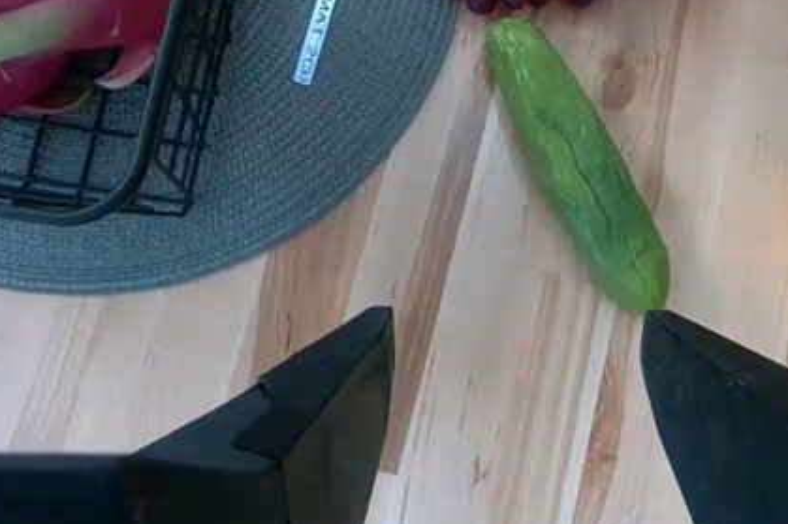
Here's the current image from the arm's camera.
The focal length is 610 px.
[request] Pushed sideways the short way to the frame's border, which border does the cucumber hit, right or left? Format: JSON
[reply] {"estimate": "right"}
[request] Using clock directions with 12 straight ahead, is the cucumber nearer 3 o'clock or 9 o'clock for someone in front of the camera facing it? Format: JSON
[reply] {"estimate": "9 o'clock"}
